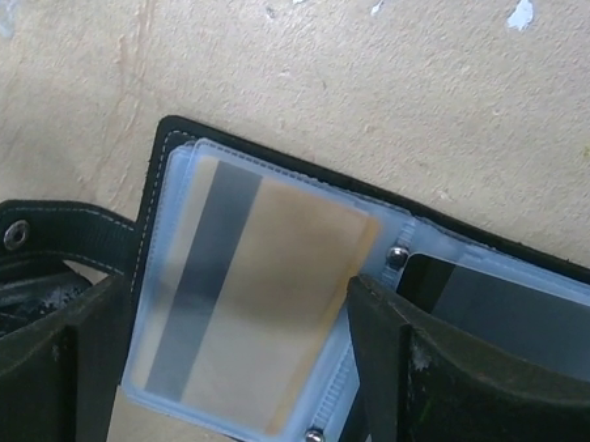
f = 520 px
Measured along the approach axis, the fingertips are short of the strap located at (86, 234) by 1.1 inches.
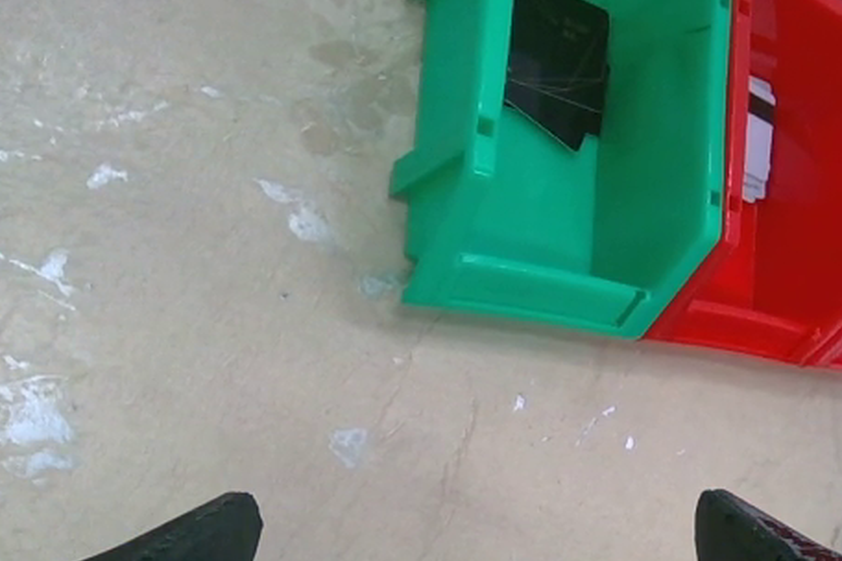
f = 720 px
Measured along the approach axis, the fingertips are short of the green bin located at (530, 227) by 8.3 inches.
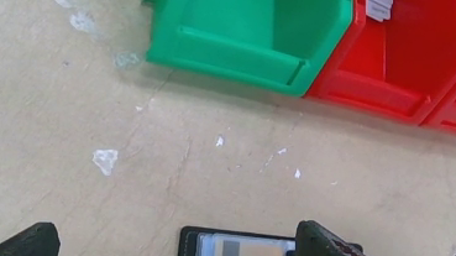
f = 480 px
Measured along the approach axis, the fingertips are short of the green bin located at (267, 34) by 9.4 inches.
